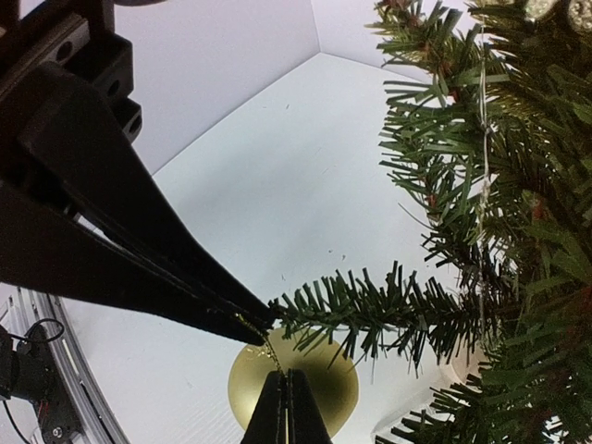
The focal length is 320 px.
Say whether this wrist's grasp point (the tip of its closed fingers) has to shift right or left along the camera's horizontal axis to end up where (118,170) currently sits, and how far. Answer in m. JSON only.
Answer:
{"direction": "left", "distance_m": 0.035}

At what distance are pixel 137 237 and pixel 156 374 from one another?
0.331 m

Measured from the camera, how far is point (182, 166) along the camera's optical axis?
51.1cm

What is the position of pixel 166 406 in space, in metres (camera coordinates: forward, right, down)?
(0.294, -0.137, 0.204)

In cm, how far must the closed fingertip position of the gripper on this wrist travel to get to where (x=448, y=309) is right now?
7.2

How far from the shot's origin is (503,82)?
6.2 centimetres

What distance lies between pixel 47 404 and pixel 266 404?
42.7 centimetres

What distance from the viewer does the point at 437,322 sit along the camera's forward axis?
0.373ft

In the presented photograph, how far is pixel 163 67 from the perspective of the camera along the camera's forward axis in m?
0.432

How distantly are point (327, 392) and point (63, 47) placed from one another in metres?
0.138

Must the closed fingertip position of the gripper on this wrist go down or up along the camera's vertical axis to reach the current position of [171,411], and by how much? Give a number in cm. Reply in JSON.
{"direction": "down", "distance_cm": 15.4}

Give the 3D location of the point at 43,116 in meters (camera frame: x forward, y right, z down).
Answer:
(0.048, -0.049, -0.021)

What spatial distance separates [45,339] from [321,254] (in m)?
0.419

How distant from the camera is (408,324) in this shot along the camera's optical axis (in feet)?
0.359

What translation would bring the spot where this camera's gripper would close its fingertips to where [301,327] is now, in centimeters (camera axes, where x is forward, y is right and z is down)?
(0.6, 0.4, -1.8)

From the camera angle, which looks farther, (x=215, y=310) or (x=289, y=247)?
(x=289, y=247)

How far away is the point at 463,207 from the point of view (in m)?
0.106

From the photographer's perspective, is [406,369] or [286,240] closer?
[406,369]

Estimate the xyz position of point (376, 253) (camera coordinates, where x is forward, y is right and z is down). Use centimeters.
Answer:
(34.8, 9.7, 3.5)

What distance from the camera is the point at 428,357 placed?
0.888 ft

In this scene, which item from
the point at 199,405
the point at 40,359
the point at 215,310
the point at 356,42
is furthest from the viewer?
the point at 356,42

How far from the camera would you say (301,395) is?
7.6 centimetres

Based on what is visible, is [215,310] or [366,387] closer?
[215,310]

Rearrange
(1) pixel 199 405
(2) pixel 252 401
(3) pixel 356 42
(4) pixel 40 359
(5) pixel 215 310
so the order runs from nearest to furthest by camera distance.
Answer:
1. (5) pixel 215 310
2. (2) pixel 252 401
3. (1) pixel 199 405
4. (4) pixel 40 359
5. (3) pixel 356 42

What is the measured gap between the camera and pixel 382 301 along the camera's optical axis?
10.8 centimetres

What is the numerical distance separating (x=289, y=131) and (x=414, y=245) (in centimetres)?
27.4

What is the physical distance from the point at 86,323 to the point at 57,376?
0.091 m
